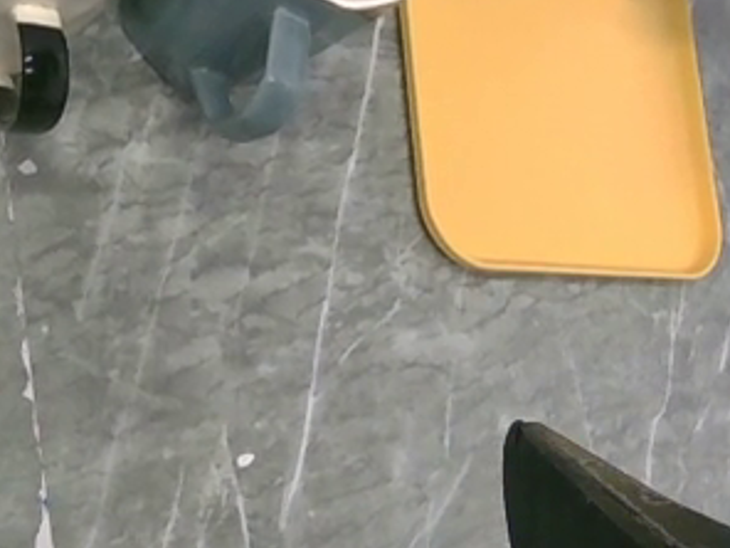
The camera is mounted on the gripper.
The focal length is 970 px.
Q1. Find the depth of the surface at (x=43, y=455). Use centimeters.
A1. It's roughly 33.7 cm from the lens.

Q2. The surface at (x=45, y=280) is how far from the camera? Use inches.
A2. 13.8 in from the camera.

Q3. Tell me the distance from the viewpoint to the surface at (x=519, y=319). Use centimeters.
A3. The depth is 49.2 cm.

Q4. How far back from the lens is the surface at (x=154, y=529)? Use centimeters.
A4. 35.6 cm from the camera.

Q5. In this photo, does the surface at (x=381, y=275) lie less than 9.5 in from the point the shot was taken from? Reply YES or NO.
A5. NO.

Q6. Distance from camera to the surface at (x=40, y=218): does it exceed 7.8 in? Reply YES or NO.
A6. YES.

